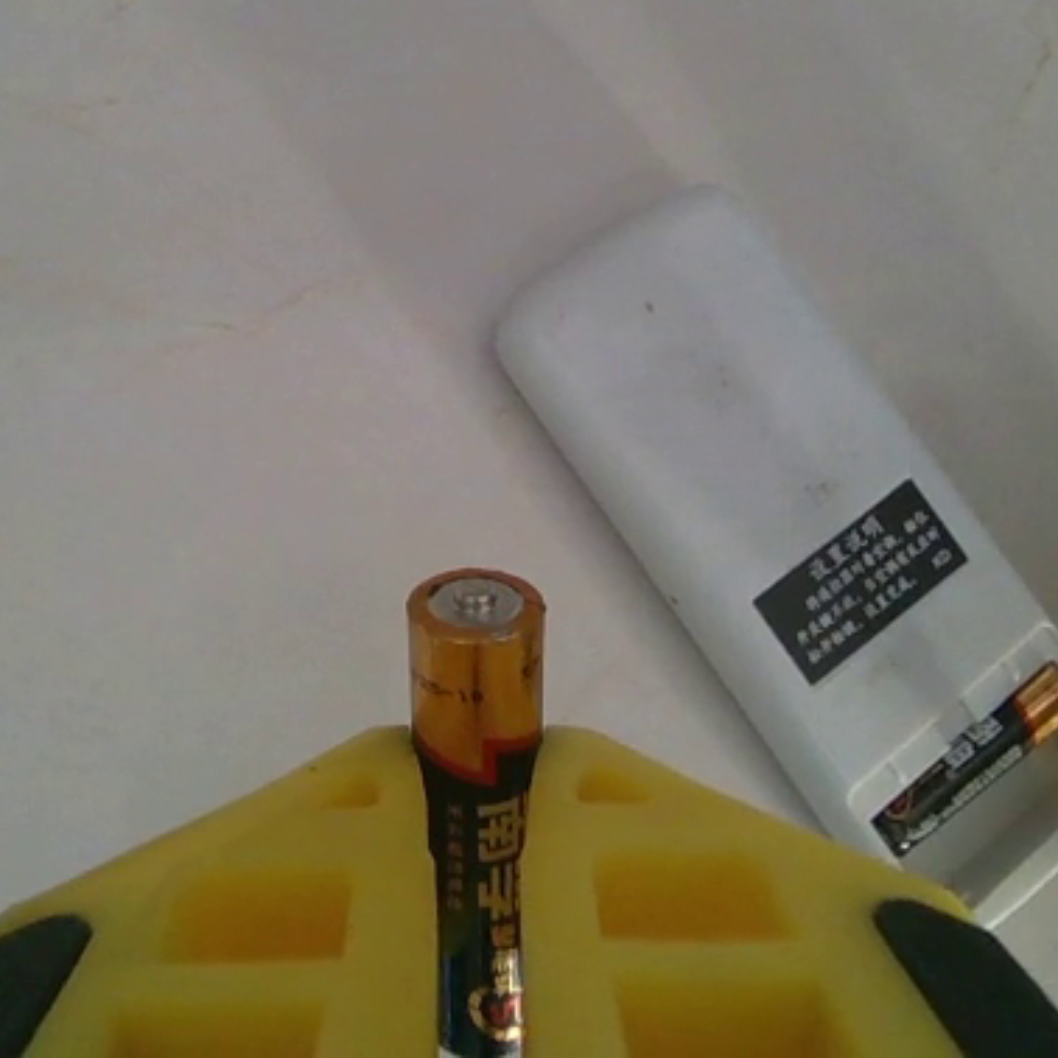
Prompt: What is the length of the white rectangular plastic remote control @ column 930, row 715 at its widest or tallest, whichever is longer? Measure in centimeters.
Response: About 13.3 centimeters.

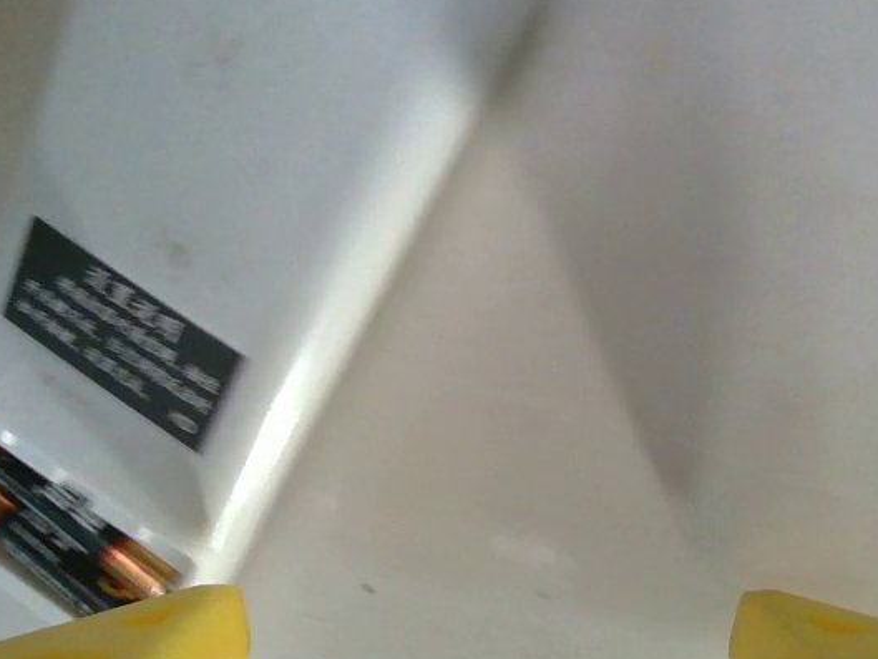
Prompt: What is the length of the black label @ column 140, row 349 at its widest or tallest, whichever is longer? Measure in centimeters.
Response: About 3.6 centimeters.

